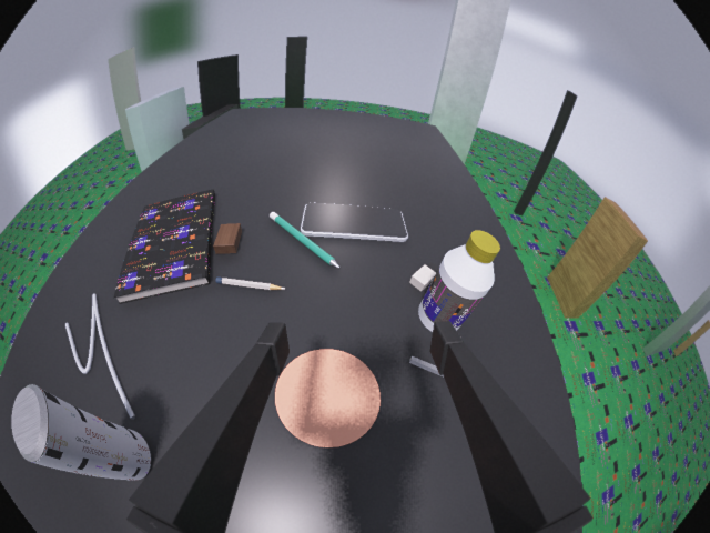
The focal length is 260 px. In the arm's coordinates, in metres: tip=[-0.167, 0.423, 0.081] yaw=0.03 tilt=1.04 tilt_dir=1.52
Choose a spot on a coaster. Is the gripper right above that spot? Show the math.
Coaster: at (327, 398)
Spot straight below the gripper: (344, 391)
Offset right in the picture ≈ -0.014 m
Offset up in the picture ≈ -0.008 m
Picture right, in the arm's axes = (cos(yaw), sin(yaw)) = (cos(0.03), sin(0.03)) = (1.000, 0.030)
Picture up, in the arm's axes = (-sin(yaw), cos(yaw)) = (-0.030, 1.000)
Move = offset right × picture right + offset up × picture up = -0.014 × (1.000, 0.030) + (-0.008) × (-0.030, 1.000) = (-0.014, -0.008) m
Goal = tip + move = (-0.167, 0.423) + (-0.014, -0.008) = (-0.181, 0.415) m
Distance to move = √((-0.014)² + (-0.008)²) = 0.016 m
Lined up (within 0.02 m)? 0.016 < 0.02, so yes
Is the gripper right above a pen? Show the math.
Pen: at (304, 240)
Spot straight below the gripper: (344, 391)
Offset right in the picture ≈ -0.059 m
Offset up in the picture ≈ 0.194 m
Picture right, in the arm's axes = (cos(yaw), sin(yaw)) = (cos(0.03), sin(0.03)) = (1.000, 0.030)
Picture up, in the arm's axes = (-sin(yaw), cos(yaw)) = (-0.030, 1.000)
Move = offset right × picture right + offset up × picture up = -0.059 × (1.000, 0.030) + 0.194 × (-0.030, 1.000) = (-0.065, 0.192) m
Goal = tip + move = (-0.167, 0.423) + (-0.065, 0.192) = (-0.232, 0.615) m
Distance to move = √((-0.065)² + 0.192²) = 0.203 m
Lined up (within 0.02 m)? 0.203 ≥ 0.02, so no
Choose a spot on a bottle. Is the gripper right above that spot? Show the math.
Bottle: at (460, 281)
Spot straight below the gripper: (344, 391)
Offset right in the picture ≈ 0.097 m
Offset up in the picture ≈ 0.074 m
Picture right, in the arm's axes = (cos(yaw), sin(yaw)) = (cos(0.03), sin(0.03)) = (1.000, 0.030)
Picture up, in the arm's axes = (-sin(yaw), cos(yaw)) = (-0.030, 1.000)
Move = offset right × picture right + offset up × picture up = 0.097 × (1.000, 0.030) + 0.074 × (-0.030, 1.000) = (0.095, 0.077) m
Goal = tip + move = (-0.167, 0.423) + (0.095, 0.077) = (-0.072, 0.500) m
Distance to move = √(0.095² + 0.077²) = 0.122 m
Lined up (within 0.02 m)? 0.122 ≥ 0.02, so no
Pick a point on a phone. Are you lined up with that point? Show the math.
Phone: at (353, 222)
Spot straight below the gripper: (344, 391)
Offset right in the picture ≈ 0.006 m
Offset up in the picture ≈ 0.243 m
Picture right, in the arm's axes = (cos(yaw), sin(yaw)) = (cos(0.03), sin(0.03)) = (1.000, 0.030)
Picture up, in the arm's axes = (-sin(yaw), cos(yaw)) = (-0.030, 1.000)
Move = offset right × picture right + offset up × picture up = 0.006 × (1.000, 0.030) + 0.243 × (-0.030, 1.000) = (-0.001, 0.243) m
Goal = tip + move = (-0.167, 0.423) + (-0.001, 0.243) = (-0.168, 0.666) m
Distance to move = √((-0.001)² + 0.243²) = 0.243 m
Lined up (within 0.02 m)? 0.243 ≥ 0.02, so no
